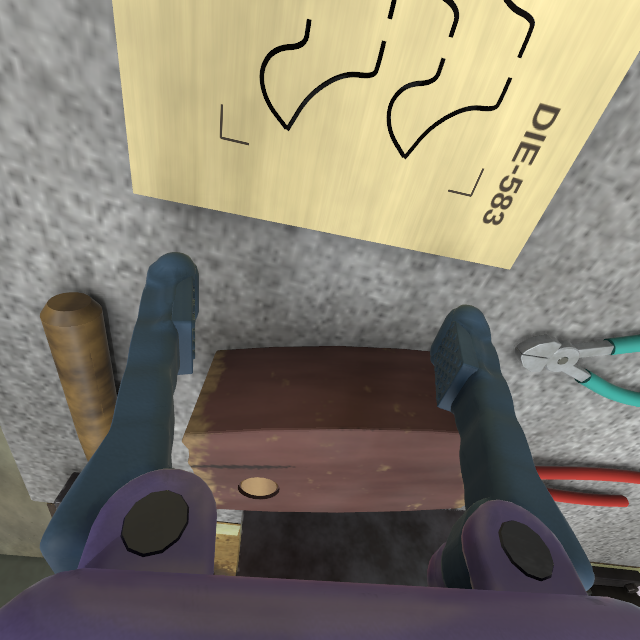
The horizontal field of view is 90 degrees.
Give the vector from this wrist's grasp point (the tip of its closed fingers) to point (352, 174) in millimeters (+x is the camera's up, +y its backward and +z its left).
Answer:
(53, 8, -11)

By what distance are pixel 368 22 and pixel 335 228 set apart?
67 millimetres

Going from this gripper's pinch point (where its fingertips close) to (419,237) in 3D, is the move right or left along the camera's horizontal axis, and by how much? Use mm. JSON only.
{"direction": "right", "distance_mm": 43}

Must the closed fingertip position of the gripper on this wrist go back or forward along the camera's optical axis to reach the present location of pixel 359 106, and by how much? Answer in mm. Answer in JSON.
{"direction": "back", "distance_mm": 21}

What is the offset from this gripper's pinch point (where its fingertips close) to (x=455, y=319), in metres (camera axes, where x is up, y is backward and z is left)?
(-0.005, 0.008, -0.052)

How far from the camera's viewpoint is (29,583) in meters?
2.259

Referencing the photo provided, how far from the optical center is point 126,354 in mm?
200

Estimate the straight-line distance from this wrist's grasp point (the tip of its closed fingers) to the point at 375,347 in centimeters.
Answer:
7.6

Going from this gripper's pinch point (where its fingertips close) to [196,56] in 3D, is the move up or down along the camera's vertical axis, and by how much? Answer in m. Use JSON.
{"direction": "up", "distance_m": 0.082}

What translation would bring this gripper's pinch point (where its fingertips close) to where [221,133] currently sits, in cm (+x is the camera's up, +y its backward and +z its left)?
(6.4, 1.7, 3.8)

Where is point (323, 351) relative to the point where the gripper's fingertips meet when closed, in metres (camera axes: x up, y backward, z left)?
(-0.024, -0.058, 0.000)

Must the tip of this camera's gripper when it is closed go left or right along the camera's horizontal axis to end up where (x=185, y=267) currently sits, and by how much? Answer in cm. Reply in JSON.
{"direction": "left", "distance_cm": 4.9}

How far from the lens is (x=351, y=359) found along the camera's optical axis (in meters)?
0.189

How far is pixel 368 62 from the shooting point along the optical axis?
10.8 cm

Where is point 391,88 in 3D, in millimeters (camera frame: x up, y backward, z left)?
(81, -112, -25)

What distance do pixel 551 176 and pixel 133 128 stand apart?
0.163 m

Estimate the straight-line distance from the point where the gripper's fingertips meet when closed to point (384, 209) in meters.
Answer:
0.049

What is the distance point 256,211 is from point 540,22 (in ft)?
0.375

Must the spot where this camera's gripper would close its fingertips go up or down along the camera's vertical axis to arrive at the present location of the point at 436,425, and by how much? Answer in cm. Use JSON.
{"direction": "down", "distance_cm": 5.6}

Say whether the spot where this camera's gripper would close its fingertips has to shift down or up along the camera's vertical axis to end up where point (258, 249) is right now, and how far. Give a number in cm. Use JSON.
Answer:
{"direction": "up", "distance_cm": 3.1}
